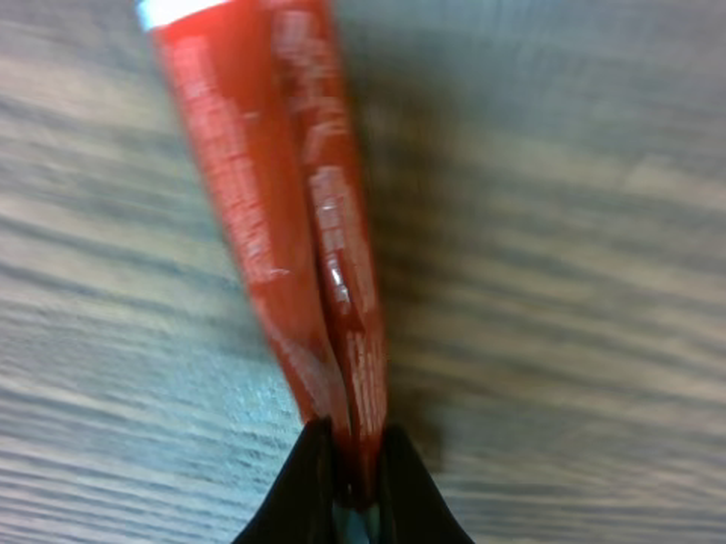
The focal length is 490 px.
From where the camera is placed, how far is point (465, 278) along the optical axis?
0.317ft

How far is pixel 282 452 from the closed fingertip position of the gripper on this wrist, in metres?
0.02

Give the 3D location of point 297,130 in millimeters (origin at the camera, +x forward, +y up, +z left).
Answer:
(78, 22, 10)

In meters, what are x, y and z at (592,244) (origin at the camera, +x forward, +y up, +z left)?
(0.094, 0.005, -0.044)

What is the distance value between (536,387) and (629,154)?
5.0 cm

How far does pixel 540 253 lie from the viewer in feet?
0.31

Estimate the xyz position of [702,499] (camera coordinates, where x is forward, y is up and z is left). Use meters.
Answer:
(0.112, -0.052, -0.078)

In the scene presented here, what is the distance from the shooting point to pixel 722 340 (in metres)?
0.10

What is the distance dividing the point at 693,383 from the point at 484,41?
8.2 cm

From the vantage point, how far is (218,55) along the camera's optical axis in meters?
0.07

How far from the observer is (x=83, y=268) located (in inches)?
3.82

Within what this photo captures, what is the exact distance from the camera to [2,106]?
3.45 inches

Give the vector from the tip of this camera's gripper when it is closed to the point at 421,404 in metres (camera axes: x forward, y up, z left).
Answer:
(0.010, 0.006, -0.013)

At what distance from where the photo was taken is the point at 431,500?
0.06 metres

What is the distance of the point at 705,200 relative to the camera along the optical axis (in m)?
0.09

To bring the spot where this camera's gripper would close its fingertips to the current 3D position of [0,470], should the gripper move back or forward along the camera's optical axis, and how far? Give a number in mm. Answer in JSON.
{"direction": "forward", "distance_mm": 17}

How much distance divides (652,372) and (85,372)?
0.12m

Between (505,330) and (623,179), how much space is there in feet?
0.12

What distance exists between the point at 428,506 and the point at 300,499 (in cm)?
1.7

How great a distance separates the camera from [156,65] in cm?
8.5

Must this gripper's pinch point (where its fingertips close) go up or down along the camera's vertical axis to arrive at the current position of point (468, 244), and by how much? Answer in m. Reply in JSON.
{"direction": "up", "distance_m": 0.040}

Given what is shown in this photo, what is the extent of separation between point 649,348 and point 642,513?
43 mm

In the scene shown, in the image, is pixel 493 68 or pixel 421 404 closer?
pixel 493 68

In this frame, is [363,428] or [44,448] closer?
[363,428]
